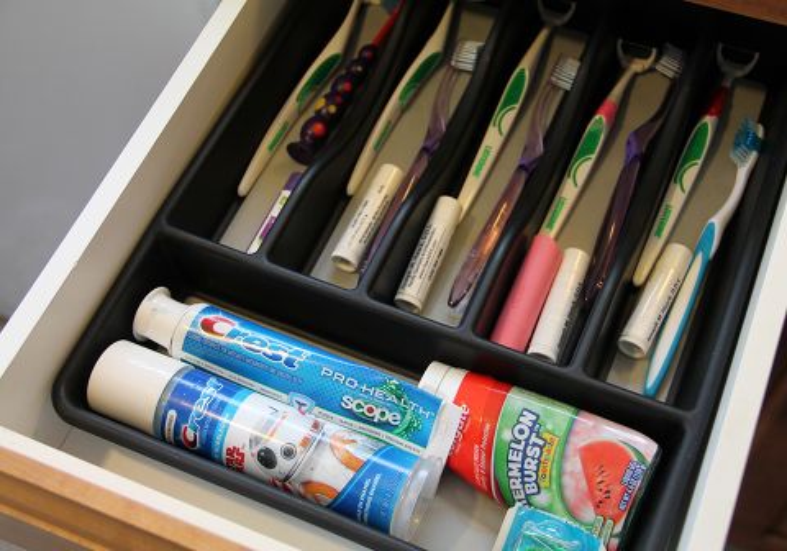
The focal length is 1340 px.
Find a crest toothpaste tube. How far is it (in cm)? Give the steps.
Position in the image: (264, 437)
Endpoints: (94, 368), (428, 502)
Span in the image = √((428 − 94)² + (502 − 368)²) = 360 px
True span ≈ 17.3 cm
Depth = focal length × true span ÷ span in the image = 1340 × 17.3 ÷ 360 = 64.4 cm
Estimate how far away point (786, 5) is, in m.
0.647
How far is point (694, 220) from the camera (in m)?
0.721
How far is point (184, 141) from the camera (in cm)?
71.0
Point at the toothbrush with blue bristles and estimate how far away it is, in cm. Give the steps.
Position in the image: (704, 256)
Endpoints: (648, 394), (756, 125)
Span in the image = √((756 − 648)² + (394 − 125)²) = 290 px
True span ≈ 14.9 cm
Depth = focal length × true span ÷ span in the image = 1340 × 14.9 ÷ 290 = 68.8 cm
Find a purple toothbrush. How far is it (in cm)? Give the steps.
Position in the image: (630, 176)
Endpoints: (587, 300), (676, 48)
Span in the image = √((676 − 587)² + (300 − 48)²) = 267 px
True span ≈ 14.4 cm
Depth = focal length × true span ÷ span in the image = 1340 × 14.4 ÷ 267 = 72.3 cm
